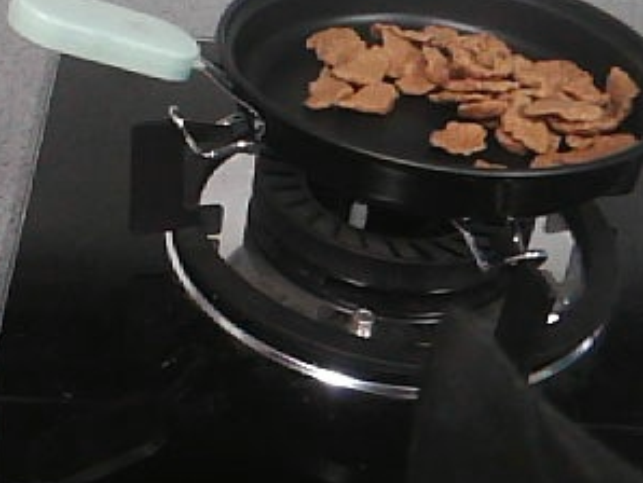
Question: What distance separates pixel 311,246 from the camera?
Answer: 38.7 cm.

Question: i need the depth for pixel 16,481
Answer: 32.2 cm.

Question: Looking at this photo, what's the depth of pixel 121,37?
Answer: 32.8 cm.

